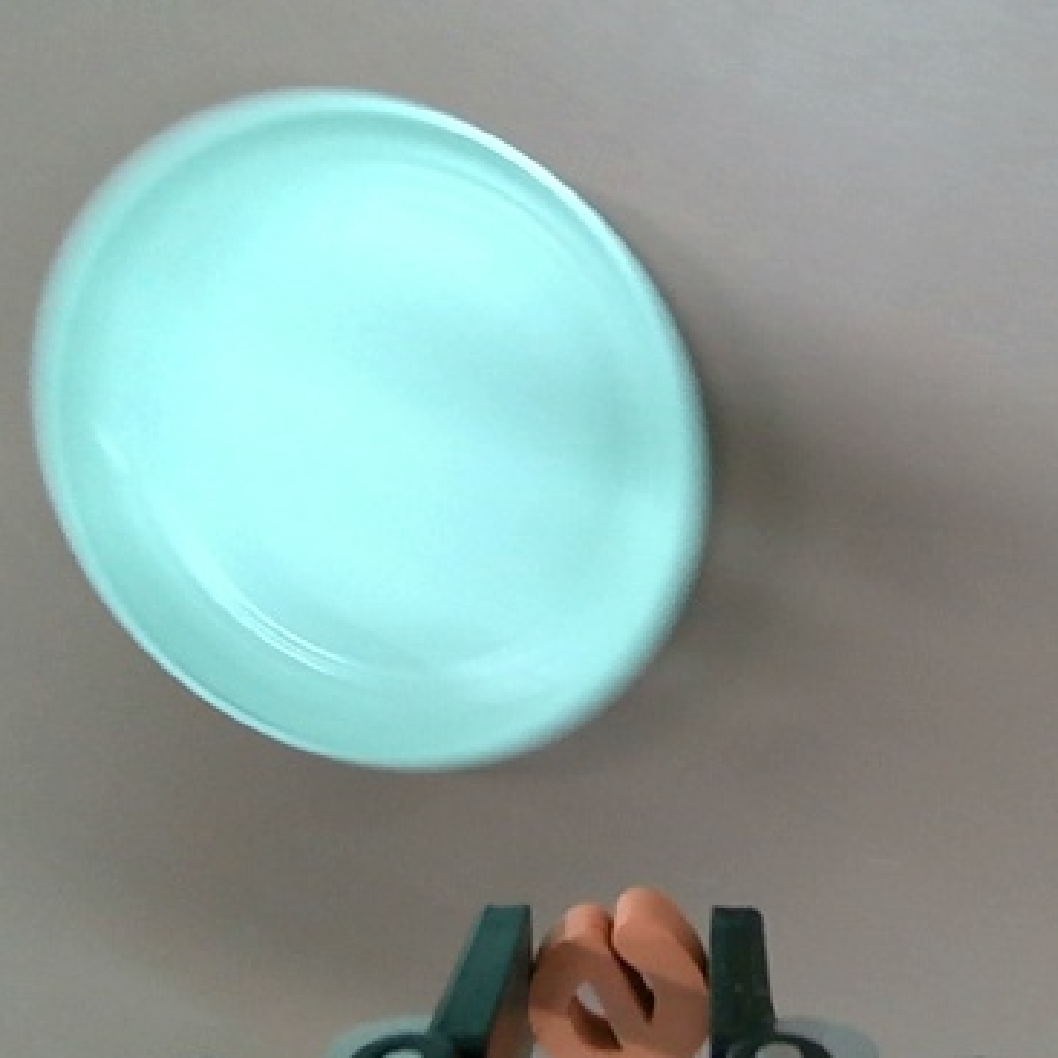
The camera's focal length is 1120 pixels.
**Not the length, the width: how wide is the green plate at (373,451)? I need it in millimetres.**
About 201 millimetres.

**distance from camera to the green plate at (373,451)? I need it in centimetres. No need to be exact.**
Somewhere near 34 centimetres.

